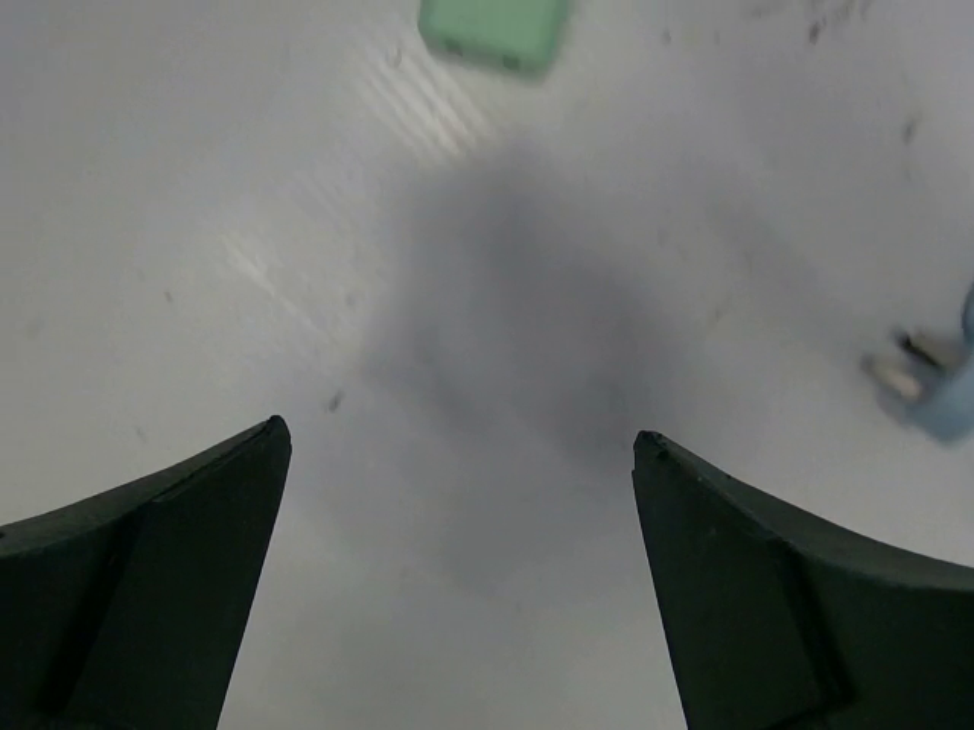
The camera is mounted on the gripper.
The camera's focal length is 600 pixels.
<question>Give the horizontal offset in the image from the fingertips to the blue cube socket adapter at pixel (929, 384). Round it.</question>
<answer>0.17 m right</answer>
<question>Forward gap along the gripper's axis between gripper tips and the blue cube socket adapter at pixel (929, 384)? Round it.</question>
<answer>0.05 m</answer>
